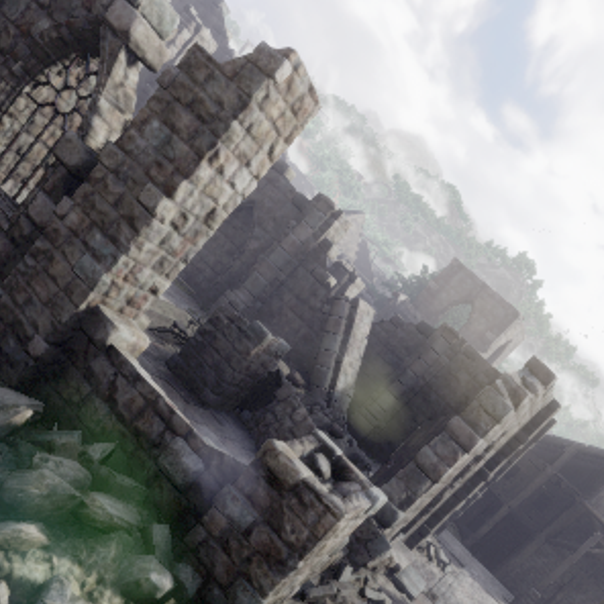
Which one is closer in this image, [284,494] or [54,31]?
[284,494]

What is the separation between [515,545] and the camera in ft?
118

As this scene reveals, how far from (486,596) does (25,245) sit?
70.0 ft

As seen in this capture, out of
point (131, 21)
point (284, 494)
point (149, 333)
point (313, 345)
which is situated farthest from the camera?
point (313, 345)

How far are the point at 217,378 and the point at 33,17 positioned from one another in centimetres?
691

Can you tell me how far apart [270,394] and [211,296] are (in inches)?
416

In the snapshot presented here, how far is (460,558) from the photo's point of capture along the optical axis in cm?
2553

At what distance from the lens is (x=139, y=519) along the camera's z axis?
768 cm

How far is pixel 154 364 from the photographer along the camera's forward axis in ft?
45.2

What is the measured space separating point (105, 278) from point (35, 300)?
45.6 inches

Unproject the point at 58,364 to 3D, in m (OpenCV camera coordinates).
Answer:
(-3.55, 0.97, 9.53)

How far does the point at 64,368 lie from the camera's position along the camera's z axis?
9.47 meters

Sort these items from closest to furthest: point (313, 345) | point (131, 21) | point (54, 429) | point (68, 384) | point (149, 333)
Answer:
1. point (54, 429)
2. point (68, 384)
3. point (131, 21)
4. point (149, 333)
5. point (313, 345)

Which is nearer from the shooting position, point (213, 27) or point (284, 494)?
point (284, 494)

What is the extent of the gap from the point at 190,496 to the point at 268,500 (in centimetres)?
125

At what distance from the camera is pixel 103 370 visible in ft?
30.3

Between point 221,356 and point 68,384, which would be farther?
point 221,356

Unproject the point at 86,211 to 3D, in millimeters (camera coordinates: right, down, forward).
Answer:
(-3024, -1169, 9623)

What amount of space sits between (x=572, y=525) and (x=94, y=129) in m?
30.1

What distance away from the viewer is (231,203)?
10.2 m

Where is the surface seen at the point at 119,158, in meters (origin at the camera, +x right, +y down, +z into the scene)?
(-2.53, -1.87, 9.63)

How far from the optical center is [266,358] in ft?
47.2

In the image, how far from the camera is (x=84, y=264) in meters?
9.35
